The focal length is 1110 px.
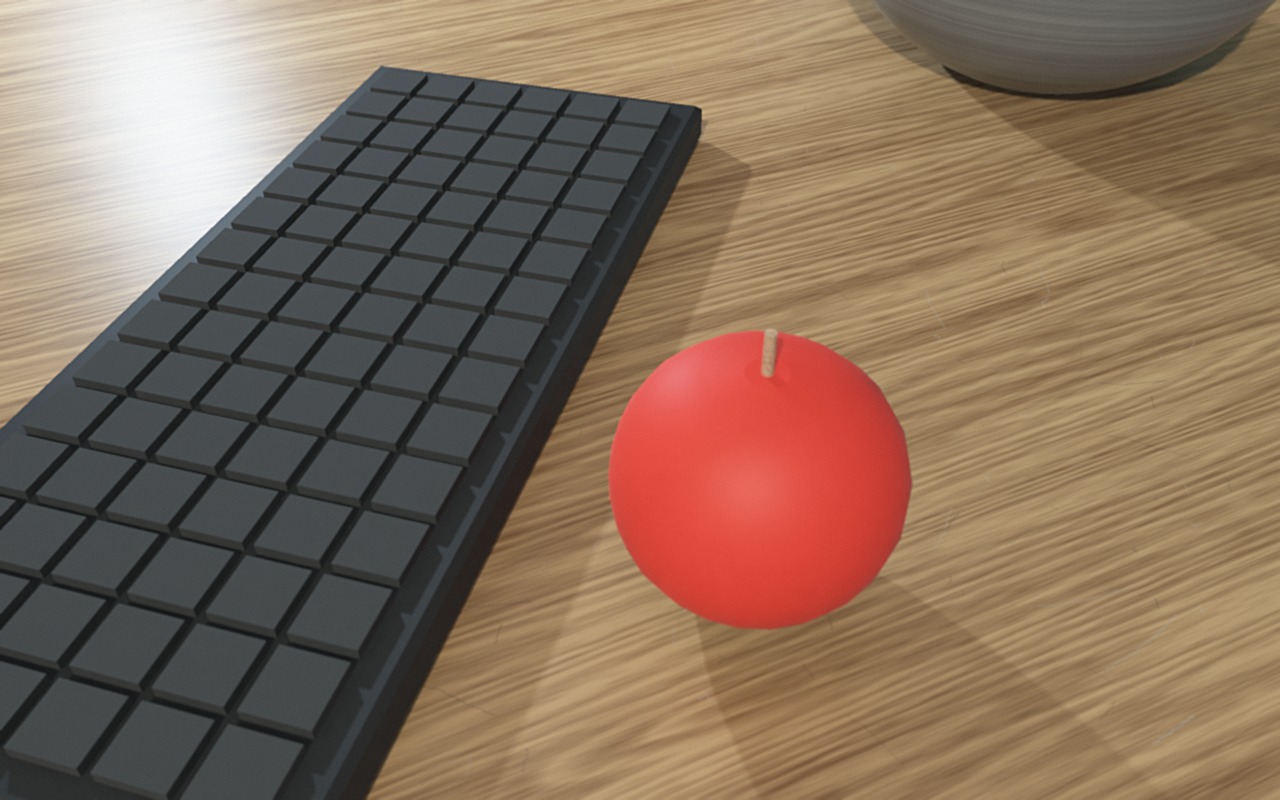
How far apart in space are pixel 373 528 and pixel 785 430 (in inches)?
3.83

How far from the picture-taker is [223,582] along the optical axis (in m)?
0.240

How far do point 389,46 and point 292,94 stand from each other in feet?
0.178

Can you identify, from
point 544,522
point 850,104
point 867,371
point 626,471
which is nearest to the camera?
point 626,471

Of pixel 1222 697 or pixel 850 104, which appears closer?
pixel 1222 697

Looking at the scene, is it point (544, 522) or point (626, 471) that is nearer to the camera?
point (626, 471)

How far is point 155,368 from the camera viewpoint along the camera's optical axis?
11.40 inches

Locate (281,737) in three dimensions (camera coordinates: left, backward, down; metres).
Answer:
(0.069, -0.212, 0.065)

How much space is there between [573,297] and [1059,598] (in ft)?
0.496

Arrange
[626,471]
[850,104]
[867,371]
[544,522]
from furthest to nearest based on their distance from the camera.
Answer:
[850,104], [867,371], [544,522], [626,471]

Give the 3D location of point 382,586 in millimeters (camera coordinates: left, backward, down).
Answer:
(56, -239, 40)

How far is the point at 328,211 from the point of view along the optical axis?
346 mm

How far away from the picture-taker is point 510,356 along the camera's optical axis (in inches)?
11.51

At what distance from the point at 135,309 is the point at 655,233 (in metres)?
0.160

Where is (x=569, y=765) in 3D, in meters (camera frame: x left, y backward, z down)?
(0.014, -0.222, 0.073)

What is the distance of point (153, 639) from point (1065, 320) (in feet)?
0.850

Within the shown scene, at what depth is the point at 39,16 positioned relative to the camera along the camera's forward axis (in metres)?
0.503

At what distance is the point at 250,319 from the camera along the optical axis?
305 mm

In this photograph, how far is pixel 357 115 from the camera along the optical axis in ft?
1.299

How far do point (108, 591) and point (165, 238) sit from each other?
0.166m

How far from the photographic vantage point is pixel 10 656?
8.91 inches

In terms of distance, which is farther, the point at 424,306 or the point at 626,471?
the point at 424,306

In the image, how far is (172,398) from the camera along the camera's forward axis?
0.923ft
